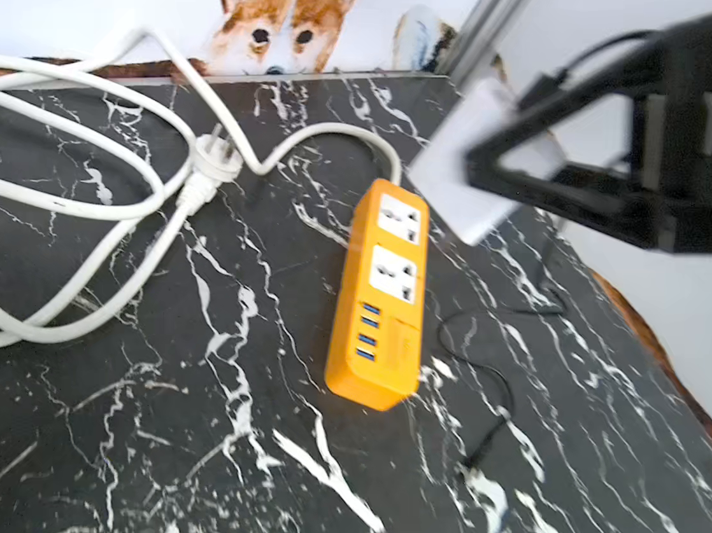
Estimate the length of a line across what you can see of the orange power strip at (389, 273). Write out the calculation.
Actual size ≈ 15.7 cm
Edge pixels: (367, 406), (404, 190)
Apparent size = √((404 - 367)² + (406 - 190)²) = 219 px
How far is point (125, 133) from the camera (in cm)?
29.4
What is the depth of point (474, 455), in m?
0.284
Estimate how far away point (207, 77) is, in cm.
35.6
